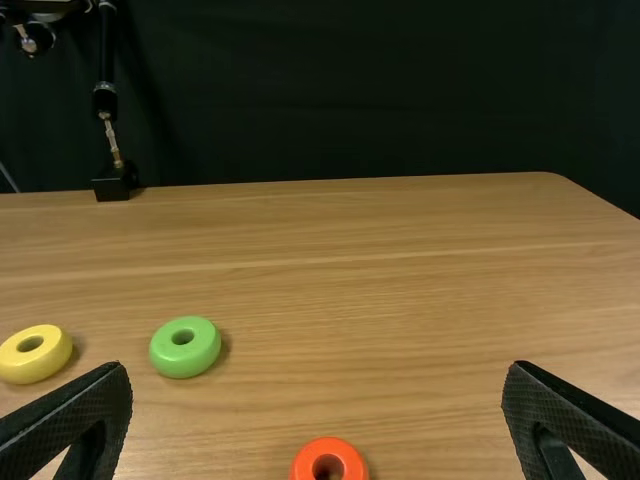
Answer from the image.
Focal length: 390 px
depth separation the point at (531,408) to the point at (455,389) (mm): 194
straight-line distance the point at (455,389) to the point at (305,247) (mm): 226
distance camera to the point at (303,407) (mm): 265
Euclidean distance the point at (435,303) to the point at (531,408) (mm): 284
